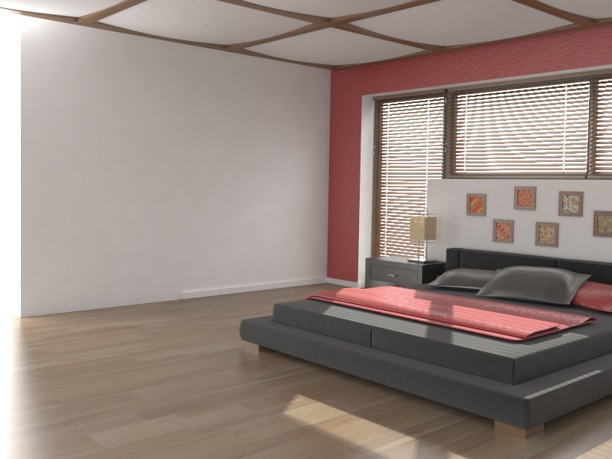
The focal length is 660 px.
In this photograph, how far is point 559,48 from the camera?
17.8 feet

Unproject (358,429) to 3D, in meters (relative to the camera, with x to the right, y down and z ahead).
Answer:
(0.24, 0.92, 3.06)

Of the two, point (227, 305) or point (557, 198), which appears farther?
point (227, 305)

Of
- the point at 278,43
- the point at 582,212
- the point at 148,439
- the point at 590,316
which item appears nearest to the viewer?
the point at 148,439

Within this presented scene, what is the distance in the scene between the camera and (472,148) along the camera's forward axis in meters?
6.30

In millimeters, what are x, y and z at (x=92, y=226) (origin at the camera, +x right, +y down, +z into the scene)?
(-1858, -27, 5767)

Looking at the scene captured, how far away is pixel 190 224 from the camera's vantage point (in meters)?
6.41

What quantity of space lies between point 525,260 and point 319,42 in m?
2.52

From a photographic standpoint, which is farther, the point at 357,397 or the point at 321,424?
the point at 357,397

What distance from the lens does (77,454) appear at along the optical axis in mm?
2728

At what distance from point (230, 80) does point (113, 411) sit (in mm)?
4123

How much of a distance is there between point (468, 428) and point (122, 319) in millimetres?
3252

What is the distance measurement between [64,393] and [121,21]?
9.74 feet

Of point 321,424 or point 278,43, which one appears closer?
point 321,424

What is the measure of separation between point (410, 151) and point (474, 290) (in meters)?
2.25

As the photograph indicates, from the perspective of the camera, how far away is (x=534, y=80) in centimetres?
577

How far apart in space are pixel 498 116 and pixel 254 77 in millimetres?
2483

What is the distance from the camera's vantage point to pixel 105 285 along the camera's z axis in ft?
19.3

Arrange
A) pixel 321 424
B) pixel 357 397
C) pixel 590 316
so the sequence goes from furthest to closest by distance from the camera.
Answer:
pixel 590 316, pixel 357 397, pixel 321 424

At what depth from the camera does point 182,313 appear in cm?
572

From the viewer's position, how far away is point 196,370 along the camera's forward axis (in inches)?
156

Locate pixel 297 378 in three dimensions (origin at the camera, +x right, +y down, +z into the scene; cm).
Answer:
(-5, 86, 385)

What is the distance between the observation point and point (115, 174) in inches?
231
